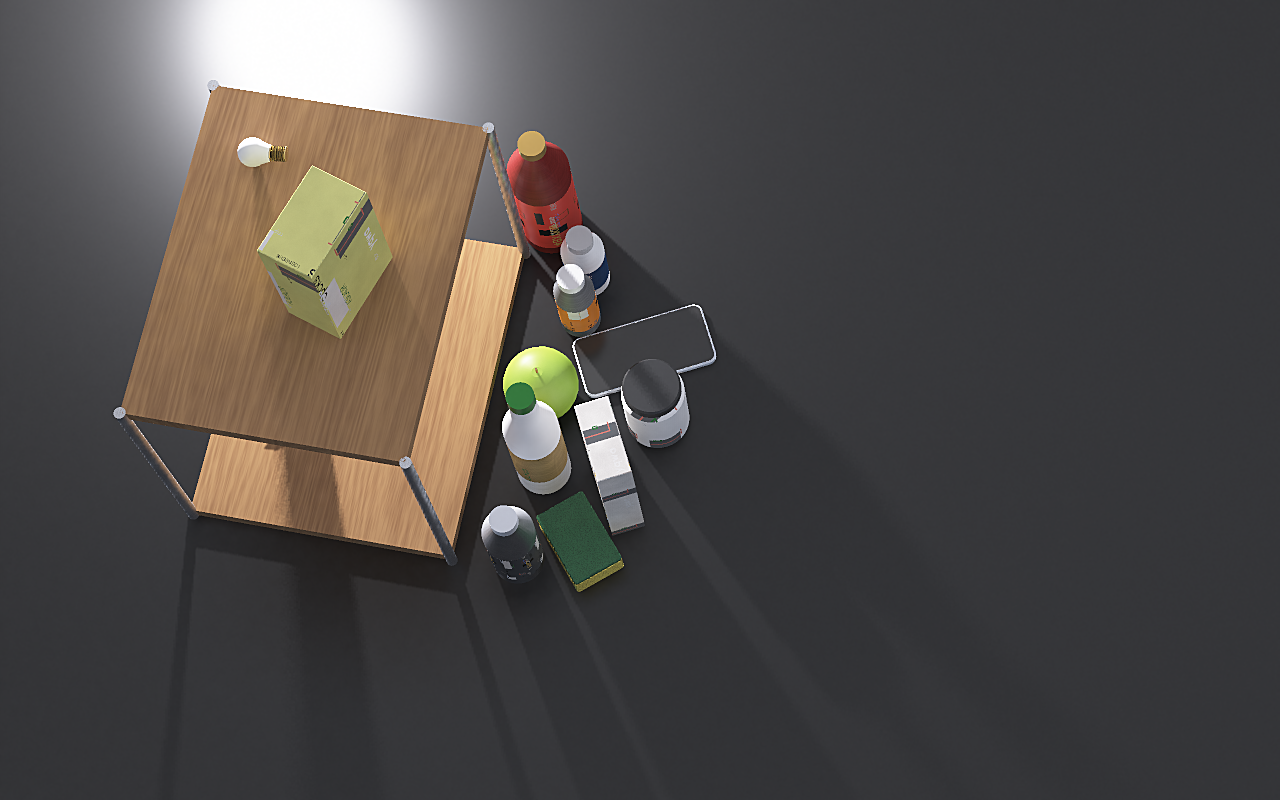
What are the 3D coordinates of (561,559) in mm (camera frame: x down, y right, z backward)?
(172, -85, -3024)

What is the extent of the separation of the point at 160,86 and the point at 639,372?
720mm

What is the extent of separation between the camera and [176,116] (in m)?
3.287

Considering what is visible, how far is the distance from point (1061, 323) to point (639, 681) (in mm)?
617

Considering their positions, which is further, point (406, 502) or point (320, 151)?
point (406, 502)

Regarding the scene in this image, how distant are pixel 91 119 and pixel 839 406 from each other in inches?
37.41

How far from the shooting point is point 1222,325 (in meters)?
3.095

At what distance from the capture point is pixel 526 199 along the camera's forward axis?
3.056 meters

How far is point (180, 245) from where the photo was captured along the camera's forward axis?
2.864 metres

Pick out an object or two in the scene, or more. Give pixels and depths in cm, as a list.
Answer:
- box (325, 251): 267.4 cm
- bottle (576, 301): 306.3 cm

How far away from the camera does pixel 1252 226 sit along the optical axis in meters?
3.133

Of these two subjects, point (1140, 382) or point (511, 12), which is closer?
point (1140, 382)

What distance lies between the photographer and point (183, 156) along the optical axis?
3.268 metres

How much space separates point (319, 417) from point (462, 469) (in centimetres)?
33.1

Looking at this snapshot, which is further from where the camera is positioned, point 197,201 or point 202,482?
point 202,482

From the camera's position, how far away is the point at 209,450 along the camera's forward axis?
311.9 centimetres

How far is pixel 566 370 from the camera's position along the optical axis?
3067 millimetres

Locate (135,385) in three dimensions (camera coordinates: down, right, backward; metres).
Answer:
(-0.015, -0.507, -2.814)
